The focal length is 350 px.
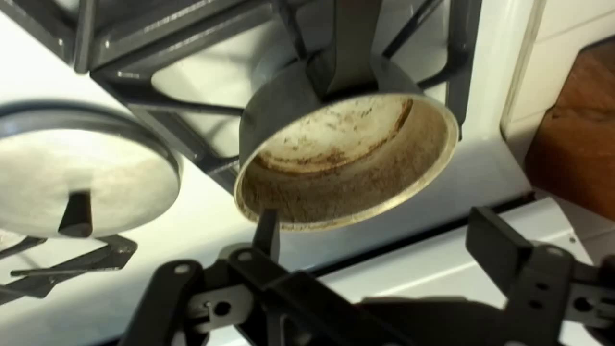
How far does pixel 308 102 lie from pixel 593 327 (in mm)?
150

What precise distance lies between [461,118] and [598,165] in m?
0.13

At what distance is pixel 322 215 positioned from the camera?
323 millimetres

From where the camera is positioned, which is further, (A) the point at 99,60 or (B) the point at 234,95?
(B) the point at 234,95

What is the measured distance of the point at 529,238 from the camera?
32.3cm

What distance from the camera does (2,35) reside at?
0.20 metres

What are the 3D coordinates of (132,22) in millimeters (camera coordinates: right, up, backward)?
(-104, 90, -207)

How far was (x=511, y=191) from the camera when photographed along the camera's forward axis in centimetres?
38.3

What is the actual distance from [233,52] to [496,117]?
0.29 m

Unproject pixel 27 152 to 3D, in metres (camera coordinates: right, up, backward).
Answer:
(-0.192, 0.016, -0.239)

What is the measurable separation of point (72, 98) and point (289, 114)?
0.527 ft

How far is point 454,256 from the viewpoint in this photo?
0.34 metres

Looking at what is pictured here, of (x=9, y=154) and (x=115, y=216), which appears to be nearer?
(x=9, y=154)

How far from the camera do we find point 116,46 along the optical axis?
0.692 ft

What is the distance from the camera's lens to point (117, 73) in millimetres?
226

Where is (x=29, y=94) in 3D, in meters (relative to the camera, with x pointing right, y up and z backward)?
(-0.185, 0.053, -0.233)

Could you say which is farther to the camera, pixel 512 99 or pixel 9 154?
pixel 512 99

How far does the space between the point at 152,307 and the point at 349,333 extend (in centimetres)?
5.2

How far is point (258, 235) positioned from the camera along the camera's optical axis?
13.1 centimetres

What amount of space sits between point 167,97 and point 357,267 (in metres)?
0.24

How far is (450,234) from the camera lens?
0.36 m

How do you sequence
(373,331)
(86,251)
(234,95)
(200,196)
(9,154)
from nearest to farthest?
1. (373,331)
2. (9,154)
3. (234,95)
4. (200,196)
5. (86,251)

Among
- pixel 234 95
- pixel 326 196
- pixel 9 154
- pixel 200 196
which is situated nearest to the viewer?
pixel 9 154
